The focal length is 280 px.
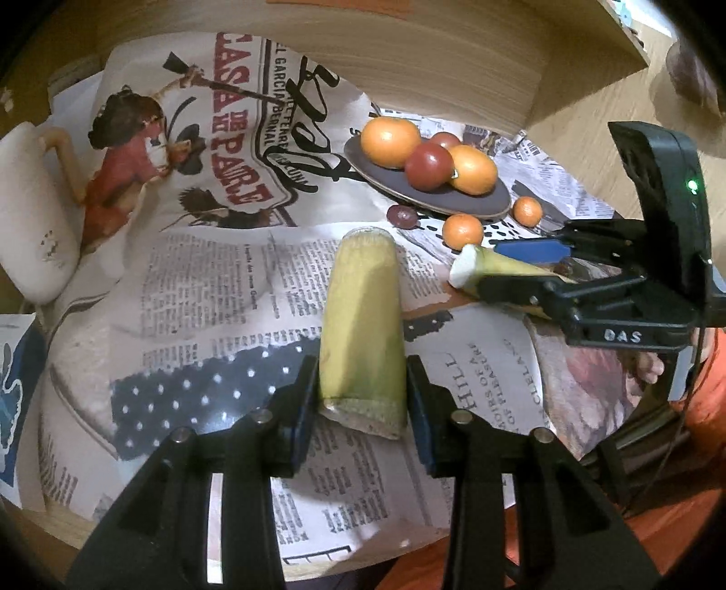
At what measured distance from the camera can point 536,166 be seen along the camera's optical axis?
0.445 m

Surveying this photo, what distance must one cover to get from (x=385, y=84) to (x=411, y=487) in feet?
1.583

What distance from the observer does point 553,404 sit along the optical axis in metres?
0.136

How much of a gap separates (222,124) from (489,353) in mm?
308

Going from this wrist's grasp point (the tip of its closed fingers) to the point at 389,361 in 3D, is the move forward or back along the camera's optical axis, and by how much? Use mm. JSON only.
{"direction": "back", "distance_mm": 33}

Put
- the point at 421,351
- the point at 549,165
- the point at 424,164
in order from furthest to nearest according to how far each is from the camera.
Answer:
the point at 549,165, the point at 424,164, the point at 421,351

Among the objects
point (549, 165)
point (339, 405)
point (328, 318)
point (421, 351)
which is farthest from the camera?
point (549, 165)

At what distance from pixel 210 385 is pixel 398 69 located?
467 millimetres

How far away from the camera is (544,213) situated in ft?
1.063

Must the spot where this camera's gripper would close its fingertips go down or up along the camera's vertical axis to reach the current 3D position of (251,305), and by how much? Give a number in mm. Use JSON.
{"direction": "up", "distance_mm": 28}

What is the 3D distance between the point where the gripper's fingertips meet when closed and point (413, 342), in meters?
0.034

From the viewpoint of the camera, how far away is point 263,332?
0.432 ft

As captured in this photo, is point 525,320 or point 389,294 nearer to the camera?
point 389,294

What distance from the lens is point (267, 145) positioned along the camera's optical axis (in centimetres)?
27.5

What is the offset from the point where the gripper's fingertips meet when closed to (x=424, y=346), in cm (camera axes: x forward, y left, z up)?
(1.8, -3.4, 0.5)

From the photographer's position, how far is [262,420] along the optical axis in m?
0.073

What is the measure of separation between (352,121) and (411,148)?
0.462 feet

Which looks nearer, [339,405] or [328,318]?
[339,405]

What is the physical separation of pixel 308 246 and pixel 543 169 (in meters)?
0.511

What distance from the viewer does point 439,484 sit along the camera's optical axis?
102 mm

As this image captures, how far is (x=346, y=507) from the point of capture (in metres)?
0.093

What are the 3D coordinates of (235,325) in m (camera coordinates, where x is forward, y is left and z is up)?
(0.130, 0.065, -0.017)

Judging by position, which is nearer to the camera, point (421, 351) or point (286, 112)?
point (421, 351)

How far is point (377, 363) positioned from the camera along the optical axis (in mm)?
94

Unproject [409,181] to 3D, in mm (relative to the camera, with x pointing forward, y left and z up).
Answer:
(258, -45, 109)

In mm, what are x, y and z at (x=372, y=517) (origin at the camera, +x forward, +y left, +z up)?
(92, -4, -97)

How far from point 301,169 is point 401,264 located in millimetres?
151
